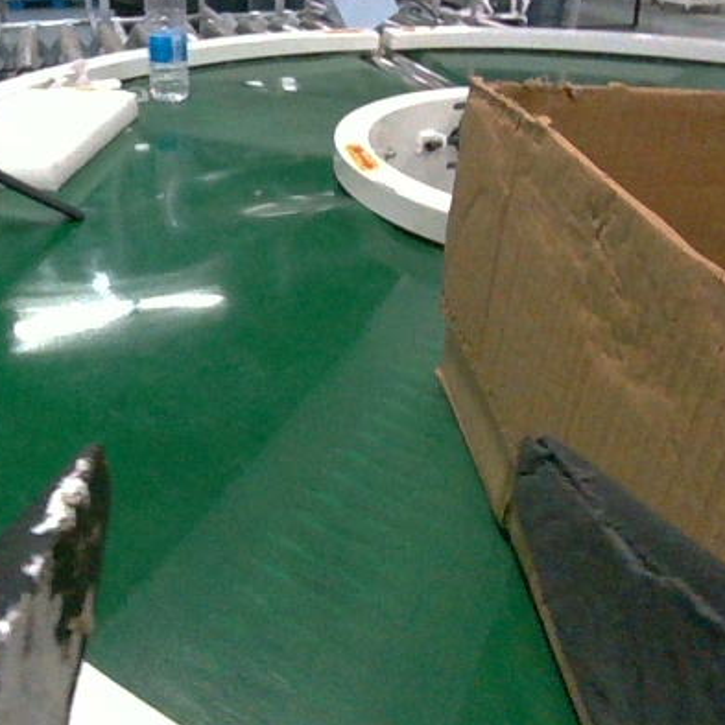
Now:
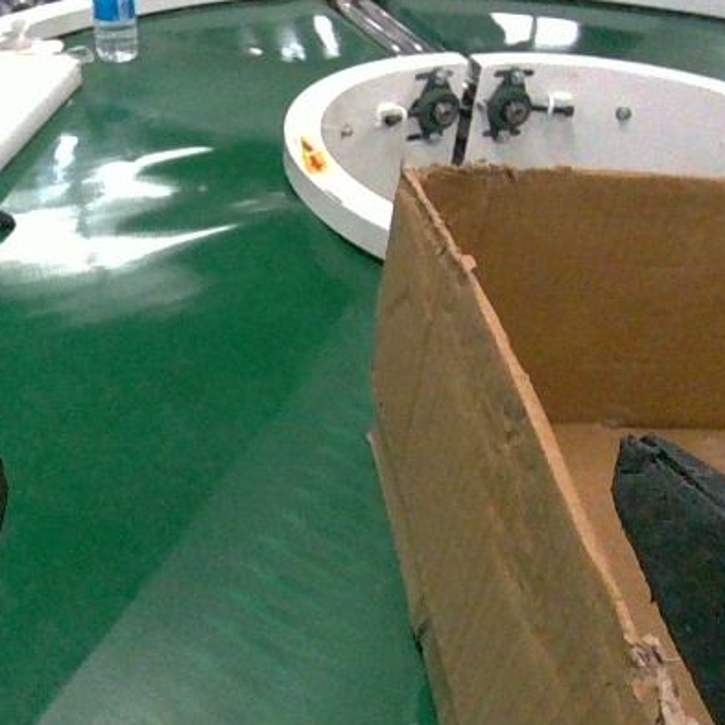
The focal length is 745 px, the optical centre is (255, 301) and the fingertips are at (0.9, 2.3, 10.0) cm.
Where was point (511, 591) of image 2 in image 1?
[610, 367]
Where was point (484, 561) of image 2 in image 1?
[579, 365]
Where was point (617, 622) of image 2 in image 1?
out of view
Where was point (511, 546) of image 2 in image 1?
[607, 328]
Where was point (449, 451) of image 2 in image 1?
[534, 297]
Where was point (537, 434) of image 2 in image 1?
[630, 204]
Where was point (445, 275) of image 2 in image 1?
[522, 144]
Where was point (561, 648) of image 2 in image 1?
[668, 368]
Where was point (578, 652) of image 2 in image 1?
[687, 351]
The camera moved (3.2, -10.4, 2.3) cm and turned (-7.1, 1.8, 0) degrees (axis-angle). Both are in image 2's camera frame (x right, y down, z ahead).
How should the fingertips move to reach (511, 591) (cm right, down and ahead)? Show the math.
In image 1: (610, 367)
Lens distortion: small
With the camera's turn undone = (610, 367) rotated by (7.1, -1.8, 0) degrees = (581, 274)
Shift in y = 274 − 591 = -317 px
Pixels from centre = 274 − 301 = -27 px
Depth = (focal length × move down − pixels from centre × move ahead) / shift = (745 × (-10.4) − (-27) × 2.3) / (-317) = (-7748 − (-62.1)) / (-317) = -7685.9 / (-317) = 24.2 cm
Right of the camera = (x − centre x) × depth / focal length = (511 − 255) × 24.2 / 745 = 8.3 cm
Down from the camera = (y − centre y) × depth / focal length = (591 − 301) × 24.2 / 745 = 9.4 cm
From the fingertips = (right, down, depth) − fingertips = (8.3, 9.4, 24.2) − (0.9, 2.3, 10.0) = (7.4, 7.1, 14.2) cm
If I closed now, would that point be between the fingertips? no
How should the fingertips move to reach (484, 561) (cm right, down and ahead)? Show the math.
In image 1: (579, 365)
Lens distortion: small
With the camera's turn undone = (579, 365) rotated by (7.1, -1.8, 0) degrees = (551, 272)
Shift in y = 272 − 561 = -289 px
Pixels from centre = 272 − 301 = -29 px
Depth = (focal length × move down − pixels from centre × move ahead) / shift = (745 × (-10.4) − (-29) × 2.3) / (-289) = (-7748 − (-66.7)) / (-289) = -7681.3 / (-289) = 26.6 cm
Right of the camera = (x − centre x) × depth / focal length = (484 − 255) × 26.6 / 745 = 8.2 cm
Down from the camera = (y − centre y) × depth / focal length = (561 − 301) × 26.6 / 745 = 9.3 cm
From the fingertips = (right, down, depth) − fingertips = (8.2, 9.3, 26.6) − (0.9, 2.3, 10.0) = (7.3, 7.0, 16.6) cm
If I closed now, would that point be between the fingertips? no
